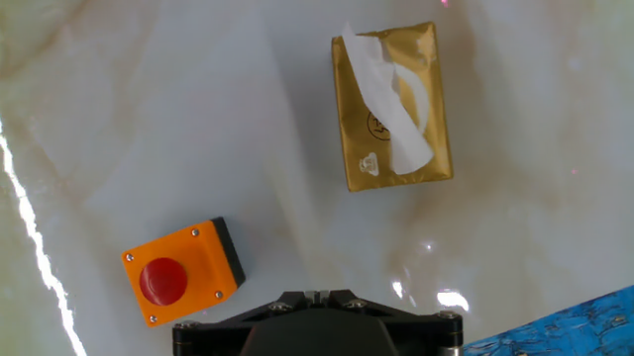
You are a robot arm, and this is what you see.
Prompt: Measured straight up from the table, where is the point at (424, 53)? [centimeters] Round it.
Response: Its height is 6 centimeters.

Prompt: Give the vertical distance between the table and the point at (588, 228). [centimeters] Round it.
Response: It's 0 centimeters up.

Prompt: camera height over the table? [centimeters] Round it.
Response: It's 44 centimeters up.

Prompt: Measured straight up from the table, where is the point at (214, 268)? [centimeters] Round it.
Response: Its height is 6 centimeters.

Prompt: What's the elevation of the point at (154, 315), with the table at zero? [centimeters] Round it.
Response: Its height is 6 centimeters.

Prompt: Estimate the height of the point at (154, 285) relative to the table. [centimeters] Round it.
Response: It's 9 centimeters up.

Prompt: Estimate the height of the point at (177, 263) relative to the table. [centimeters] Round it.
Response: It's 8 centimeters up.

